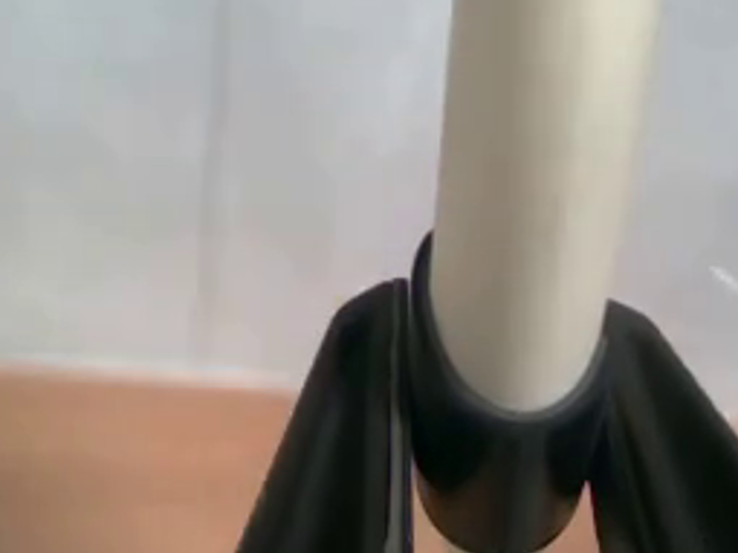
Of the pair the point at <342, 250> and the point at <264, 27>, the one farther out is the point at <342, 250>.
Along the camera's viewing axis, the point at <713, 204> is 76.8 centimeters out.
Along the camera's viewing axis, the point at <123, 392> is 76.3 centimeters out.
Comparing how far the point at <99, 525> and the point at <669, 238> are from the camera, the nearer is the point at <99, 525>.
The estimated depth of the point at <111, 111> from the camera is 67.9 centimeters.
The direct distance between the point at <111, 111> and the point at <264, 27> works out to 12.3 centimeters.
